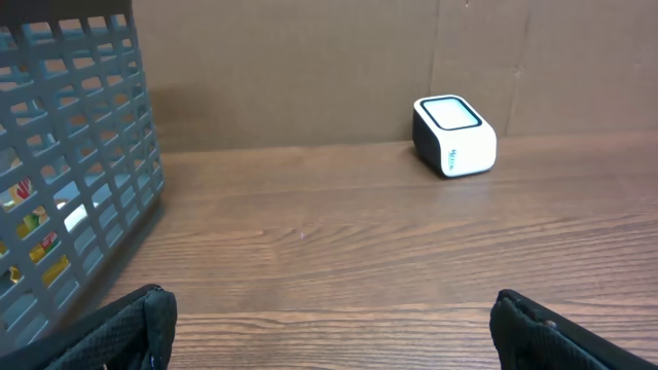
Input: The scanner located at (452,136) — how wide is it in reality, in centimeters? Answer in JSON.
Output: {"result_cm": 11.8}
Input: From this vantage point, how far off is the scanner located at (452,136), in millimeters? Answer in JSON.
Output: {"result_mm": 464}
